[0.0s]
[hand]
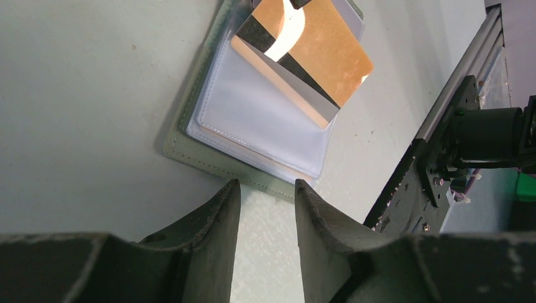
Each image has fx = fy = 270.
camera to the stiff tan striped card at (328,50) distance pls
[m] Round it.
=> Maybe 0.16 meters.
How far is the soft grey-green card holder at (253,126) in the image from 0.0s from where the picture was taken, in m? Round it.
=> 0.15 meters, roughly.
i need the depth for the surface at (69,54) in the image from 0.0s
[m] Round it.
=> Its depth is about 0.10 meters.
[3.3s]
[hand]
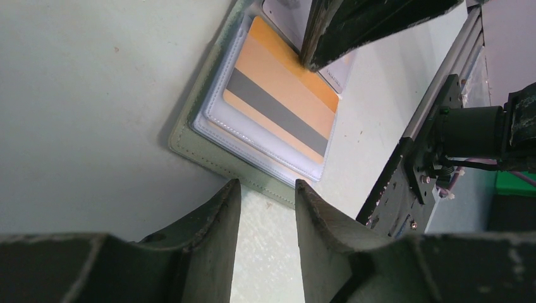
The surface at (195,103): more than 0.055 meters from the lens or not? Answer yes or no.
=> Yes
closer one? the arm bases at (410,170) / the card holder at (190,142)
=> The card holder, I think.
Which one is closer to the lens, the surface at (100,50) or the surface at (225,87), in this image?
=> Should be the surface at (100,50).
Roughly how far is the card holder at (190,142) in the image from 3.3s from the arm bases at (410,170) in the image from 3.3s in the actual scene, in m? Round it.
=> 0.25 meters or so.
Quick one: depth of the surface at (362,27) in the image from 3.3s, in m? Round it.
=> Roughly 0.14 meters.
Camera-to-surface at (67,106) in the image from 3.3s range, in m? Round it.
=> 0.10 meters from the camera.
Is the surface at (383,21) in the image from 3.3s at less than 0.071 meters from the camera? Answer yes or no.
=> No
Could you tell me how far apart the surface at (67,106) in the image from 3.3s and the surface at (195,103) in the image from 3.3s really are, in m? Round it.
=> Roughly 0.05 meters.
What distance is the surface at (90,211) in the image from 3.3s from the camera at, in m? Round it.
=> The depth is 0.11 meters.
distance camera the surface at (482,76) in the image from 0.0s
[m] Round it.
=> Approximately 0.43 meters.
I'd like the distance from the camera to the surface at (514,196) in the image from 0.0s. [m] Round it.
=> It's roughly 0.61 meters from the lens.
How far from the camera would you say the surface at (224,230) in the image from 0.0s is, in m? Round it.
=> 0.09 meters from the camera.
